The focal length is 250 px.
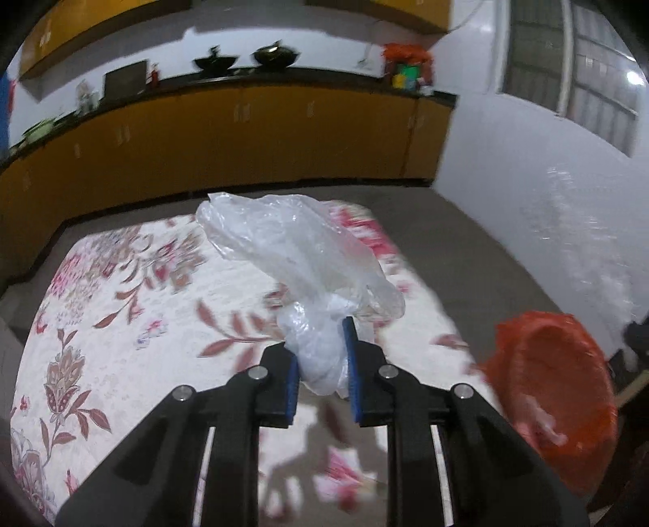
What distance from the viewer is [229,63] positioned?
3.680 ft

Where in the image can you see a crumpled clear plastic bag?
(300, 260)

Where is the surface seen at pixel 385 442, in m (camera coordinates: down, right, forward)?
(0.136, 0.048, 0.151)

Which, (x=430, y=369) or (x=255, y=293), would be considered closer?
(x=430, y=369)

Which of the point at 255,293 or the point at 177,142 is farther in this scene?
the point at 177,142

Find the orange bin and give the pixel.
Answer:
[556, 397]

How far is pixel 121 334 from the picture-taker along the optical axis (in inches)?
7.49

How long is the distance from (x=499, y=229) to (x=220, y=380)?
1794 mm

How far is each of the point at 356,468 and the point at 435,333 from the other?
0.154 metres

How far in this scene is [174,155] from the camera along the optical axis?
1.199 m

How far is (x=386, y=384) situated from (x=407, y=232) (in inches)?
54.66

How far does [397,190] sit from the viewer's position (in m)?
1.806

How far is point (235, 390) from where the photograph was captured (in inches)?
2.56

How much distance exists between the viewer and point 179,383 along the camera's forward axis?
0.169 metres

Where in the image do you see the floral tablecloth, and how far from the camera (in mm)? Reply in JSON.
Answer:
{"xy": [122, 316], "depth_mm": 206}

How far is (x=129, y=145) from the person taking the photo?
1029mm

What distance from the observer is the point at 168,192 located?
4.364 ft

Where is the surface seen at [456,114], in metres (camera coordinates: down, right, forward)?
(-1.171, 1.041, 1.481)

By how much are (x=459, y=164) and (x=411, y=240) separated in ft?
2.999

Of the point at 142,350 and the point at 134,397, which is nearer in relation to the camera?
the point at 134,397
